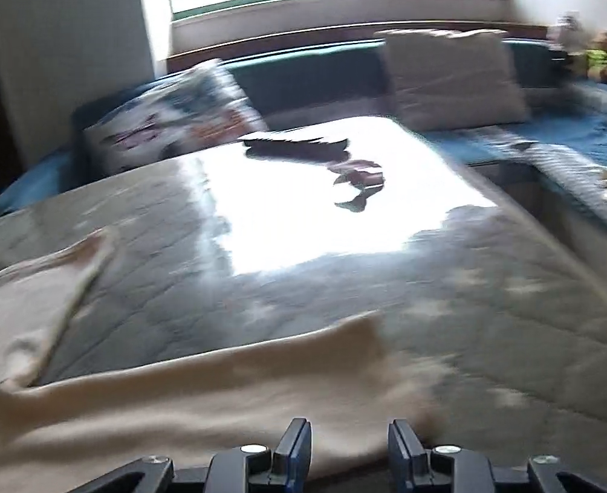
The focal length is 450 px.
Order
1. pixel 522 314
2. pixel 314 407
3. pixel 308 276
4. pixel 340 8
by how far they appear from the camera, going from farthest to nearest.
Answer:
pixel 340 8 → pixel 308 276 → pixel 522 314 → pixel 314 407

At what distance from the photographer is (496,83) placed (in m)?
1.75

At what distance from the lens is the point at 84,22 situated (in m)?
1.70

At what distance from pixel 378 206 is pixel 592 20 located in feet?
7.28

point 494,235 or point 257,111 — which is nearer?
point 494,235

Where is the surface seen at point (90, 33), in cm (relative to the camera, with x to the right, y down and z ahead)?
(-98.0, -100.8, 173.3)

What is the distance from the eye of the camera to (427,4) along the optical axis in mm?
2401

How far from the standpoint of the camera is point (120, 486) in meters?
0.07

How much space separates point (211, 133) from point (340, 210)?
52.22 inches

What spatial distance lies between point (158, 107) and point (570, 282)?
5.452 feet

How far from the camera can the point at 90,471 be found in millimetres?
174

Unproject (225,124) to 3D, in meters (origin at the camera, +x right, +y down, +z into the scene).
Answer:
(-0.294, -0.460, 1.619)

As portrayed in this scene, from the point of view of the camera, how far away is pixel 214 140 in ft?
5.18

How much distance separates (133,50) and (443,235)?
196.1 cm

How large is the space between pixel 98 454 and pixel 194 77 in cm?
171.2

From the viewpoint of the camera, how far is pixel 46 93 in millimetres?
1804

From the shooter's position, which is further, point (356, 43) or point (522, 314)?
point (356, 43)

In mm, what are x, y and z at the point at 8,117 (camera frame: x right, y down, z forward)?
(-1460, -698, 1816)

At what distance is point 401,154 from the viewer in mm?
486

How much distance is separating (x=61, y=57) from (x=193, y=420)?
215.5 centimetres

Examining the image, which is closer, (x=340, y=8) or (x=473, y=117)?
(x=473, y=117)

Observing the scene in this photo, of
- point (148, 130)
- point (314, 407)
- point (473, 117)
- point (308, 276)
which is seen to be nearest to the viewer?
point (314, 407)

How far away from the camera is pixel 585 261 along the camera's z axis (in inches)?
47.16
